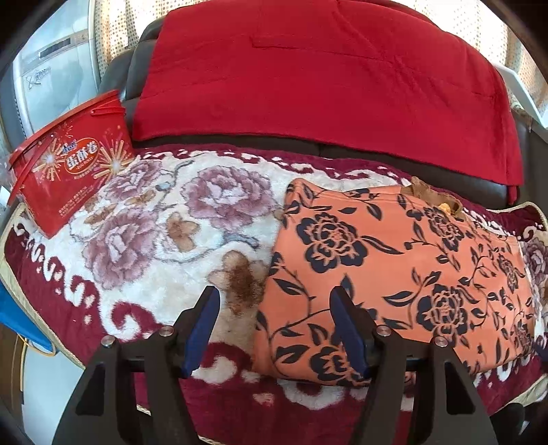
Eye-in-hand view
(1) Where in the image do you see the floral blanket, and how far from the camera (in centimetres)?
Solution: [164, 240], 23 centimetres
(2) What is the direct line distance between the brownish collar at [431, 199] and the spot at [170, 137]? I need it in centimetres. Roughly is fine.
Solution: 58 centimetres
(3) Is it the spot at [214, 151] or the spot at [145, 182] that's farther from the camera?
Solution: the spot at [214, 151]
(4) Let me know the depth of the spot at [259, 76]. I need it in centimetres. Roughly is fine.
Solution: 38 centimetres
